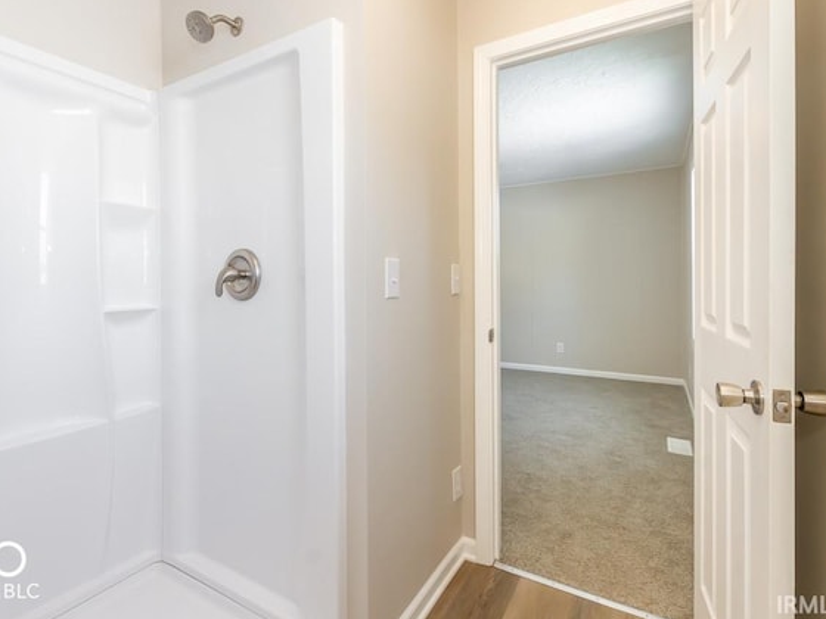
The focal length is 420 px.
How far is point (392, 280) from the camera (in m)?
1.309
